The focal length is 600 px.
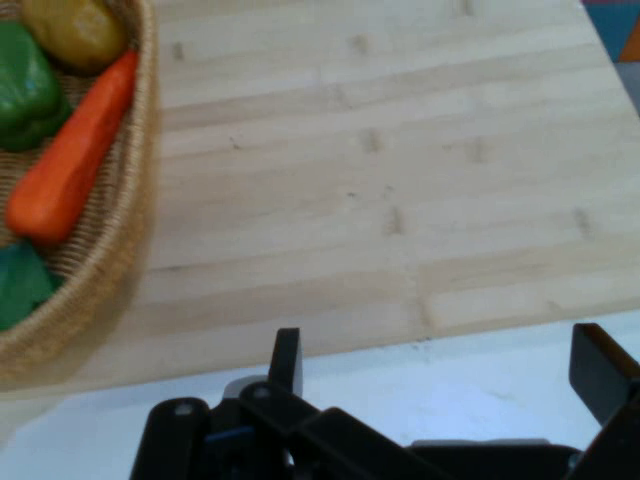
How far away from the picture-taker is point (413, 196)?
440 mm

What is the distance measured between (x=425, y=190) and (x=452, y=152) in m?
0.040

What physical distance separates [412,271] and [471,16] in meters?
0.248

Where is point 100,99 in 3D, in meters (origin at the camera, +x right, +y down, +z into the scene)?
(-0.162, -0.103, 0.448)

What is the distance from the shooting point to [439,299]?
0.402m

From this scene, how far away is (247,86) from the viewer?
1.640 feet

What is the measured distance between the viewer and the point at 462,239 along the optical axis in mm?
421

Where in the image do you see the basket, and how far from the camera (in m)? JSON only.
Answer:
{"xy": [120, 250], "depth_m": 0.370}

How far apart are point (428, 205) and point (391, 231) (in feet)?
0.113

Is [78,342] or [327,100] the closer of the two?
[78,342]

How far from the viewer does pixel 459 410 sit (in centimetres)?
36.9

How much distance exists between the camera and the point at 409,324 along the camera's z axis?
395 millimetres

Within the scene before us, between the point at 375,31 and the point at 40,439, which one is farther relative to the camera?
the point at 375,31

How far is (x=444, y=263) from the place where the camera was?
414mm

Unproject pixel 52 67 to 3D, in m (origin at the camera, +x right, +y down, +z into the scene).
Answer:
(-0.209, -0.134, 0.477)

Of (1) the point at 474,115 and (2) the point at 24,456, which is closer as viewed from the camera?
(2) the point at 24,456

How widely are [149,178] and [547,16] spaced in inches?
14.01

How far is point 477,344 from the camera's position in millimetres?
388
